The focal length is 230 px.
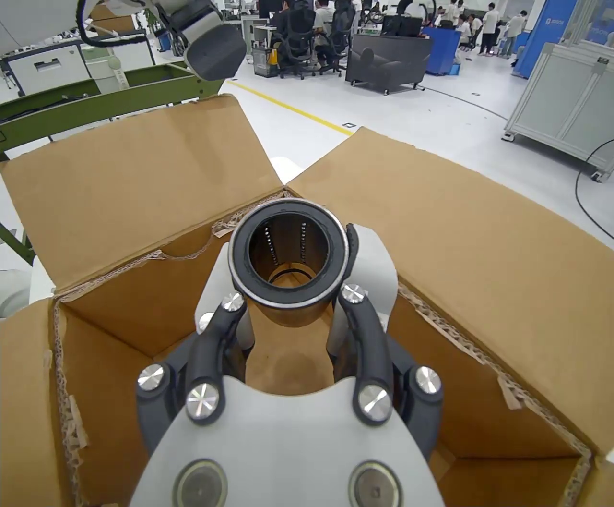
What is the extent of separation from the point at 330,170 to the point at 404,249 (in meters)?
0.115

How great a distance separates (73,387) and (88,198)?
0.466 feet

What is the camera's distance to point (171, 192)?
0.207 metres

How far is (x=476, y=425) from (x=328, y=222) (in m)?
0.206

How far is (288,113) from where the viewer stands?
257.1 centimetres

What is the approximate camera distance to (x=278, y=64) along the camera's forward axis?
347.5 cm

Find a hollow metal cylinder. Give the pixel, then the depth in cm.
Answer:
(289, 262), 13.0 cm

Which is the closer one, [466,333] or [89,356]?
[466,333]

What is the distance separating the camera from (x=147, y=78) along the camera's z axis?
2.340 ft

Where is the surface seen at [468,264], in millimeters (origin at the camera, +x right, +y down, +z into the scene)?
(123, 15, 155)

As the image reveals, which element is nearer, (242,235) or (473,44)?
(242,235)

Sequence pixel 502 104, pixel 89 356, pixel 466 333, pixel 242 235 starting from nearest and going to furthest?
pixel 242 235, pixel 466 333, pixel 89 356, pixel 502 104

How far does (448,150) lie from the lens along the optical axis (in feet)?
6.650

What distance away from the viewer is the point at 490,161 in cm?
187.2

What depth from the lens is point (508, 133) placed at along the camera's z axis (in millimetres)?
2208

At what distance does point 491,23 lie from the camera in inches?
143.87

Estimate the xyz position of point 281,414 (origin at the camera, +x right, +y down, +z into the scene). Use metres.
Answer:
(-0.004, 0.041, 0.054)
